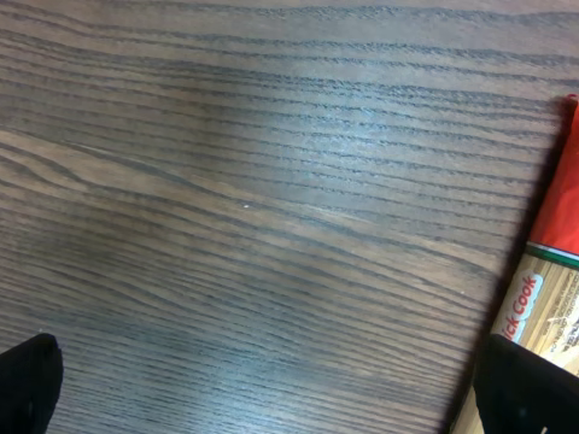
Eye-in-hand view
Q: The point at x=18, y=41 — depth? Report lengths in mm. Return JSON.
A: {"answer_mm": 156}
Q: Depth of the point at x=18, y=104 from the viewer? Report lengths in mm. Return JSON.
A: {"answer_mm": 160}
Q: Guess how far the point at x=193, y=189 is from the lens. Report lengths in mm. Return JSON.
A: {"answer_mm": 173}
